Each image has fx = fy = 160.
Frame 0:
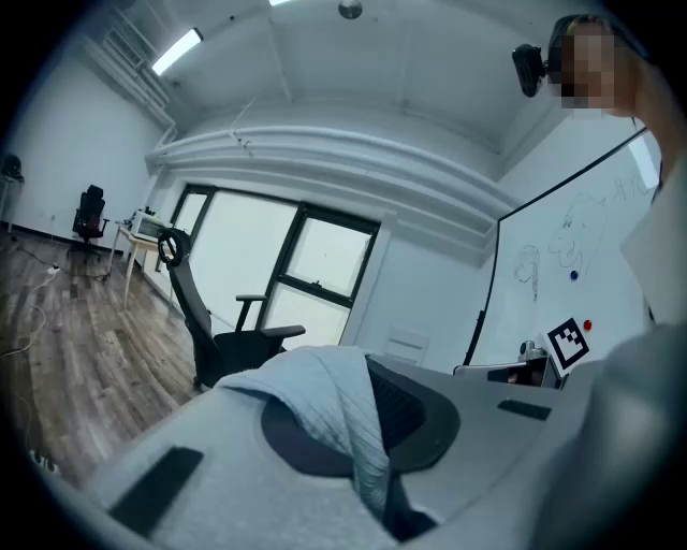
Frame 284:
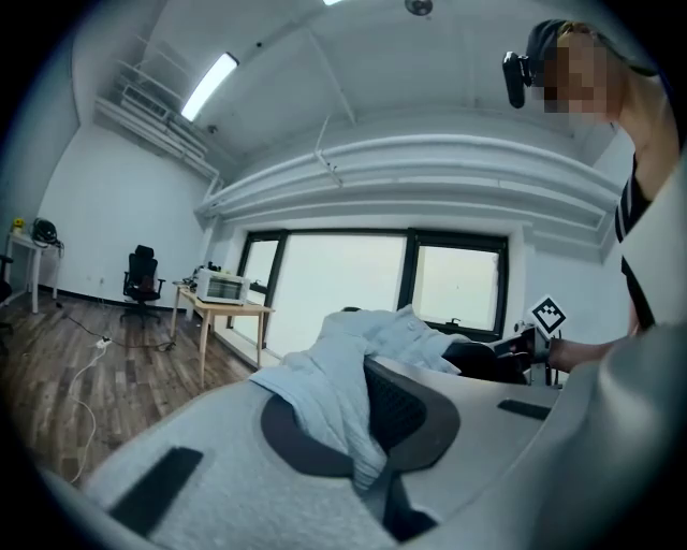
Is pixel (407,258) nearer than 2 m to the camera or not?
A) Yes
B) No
A
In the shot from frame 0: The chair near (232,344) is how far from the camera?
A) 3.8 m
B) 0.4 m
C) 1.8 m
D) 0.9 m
D
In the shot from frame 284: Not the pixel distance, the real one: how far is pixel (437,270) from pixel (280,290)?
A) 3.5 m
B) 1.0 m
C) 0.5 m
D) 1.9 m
D
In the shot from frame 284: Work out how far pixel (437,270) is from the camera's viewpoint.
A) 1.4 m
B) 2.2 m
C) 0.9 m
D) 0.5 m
A
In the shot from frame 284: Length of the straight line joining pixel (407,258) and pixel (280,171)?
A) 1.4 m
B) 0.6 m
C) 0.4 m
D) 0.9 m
A
